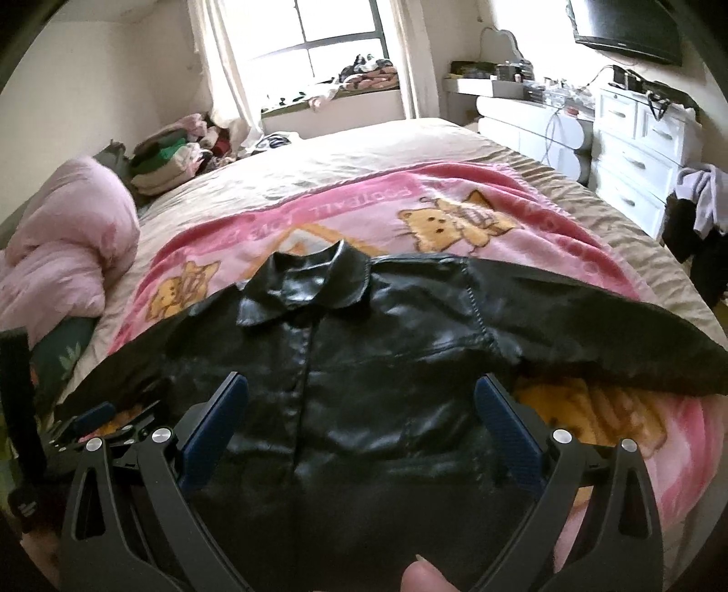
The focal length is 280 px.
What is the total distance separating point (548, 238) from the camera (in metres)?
0.376

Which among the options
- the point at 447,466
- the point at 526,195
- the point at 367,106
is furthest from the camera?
the point at 367,106

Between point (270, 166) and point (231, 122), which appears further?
point (231, 122)

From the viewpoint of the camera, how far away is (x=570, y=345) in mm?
213

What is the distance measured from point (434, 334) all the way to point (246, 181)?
3.521 ft

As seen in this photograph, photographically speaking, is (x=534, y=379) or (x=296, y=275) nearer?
(x=534, y=379)

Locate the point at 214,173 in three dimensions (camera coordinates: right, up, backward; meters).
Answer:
(-0.904, 0.771, -1.420)

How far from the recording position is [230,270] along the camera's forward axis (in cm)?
51.4

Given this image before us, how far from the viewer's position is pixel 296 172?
0.938 meters

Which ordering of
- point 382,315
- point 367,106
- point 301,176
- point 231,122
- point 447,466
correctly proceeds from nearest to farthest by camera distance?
1. point 447,466
2. point 382,315
3. point 301,176
4. point 231,122
5. point 367,106

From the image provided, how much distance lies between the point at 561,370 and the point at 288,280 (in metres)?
0.388

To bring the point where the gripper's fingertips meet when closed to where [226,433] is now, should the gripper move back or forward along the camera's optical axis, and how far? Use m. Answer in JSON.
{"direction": "back", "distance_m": 0.042}

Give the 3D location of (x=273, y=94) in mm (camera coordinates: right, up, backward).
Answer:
(-927, 2135, -2247)

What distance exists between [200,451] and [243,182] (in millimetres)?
1207

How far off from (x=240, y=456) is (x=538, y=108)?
192.4 cm

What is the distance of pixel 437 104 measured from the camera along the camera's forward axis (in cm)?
215.8

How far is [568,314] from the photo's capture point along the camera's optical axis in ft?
0.804

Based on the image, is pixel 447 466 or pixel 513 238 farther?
pixel 513 238

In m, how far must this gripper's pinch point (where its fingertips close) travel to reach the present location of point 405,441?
0.136

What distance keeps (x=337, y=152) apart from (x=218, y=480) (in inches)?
44.67

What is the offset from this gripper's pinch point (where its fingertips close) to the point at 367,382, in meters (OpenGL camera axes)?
(0.005, -0.050, -0.149)

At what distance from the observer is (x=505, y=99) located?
1.368m

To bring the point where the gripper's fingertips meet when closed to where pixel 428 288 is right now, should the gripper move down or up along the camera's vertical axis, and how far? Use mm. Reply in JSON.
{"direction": "up", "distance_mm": 50}

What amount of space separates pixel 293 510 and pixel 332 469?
0.177 feet

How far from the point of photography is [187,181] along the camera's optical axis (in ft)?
5.123

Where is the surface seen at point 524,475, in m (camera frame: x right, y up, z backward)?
(0.050, -0.055, -0.063)

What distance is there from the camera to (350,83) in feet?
6.854
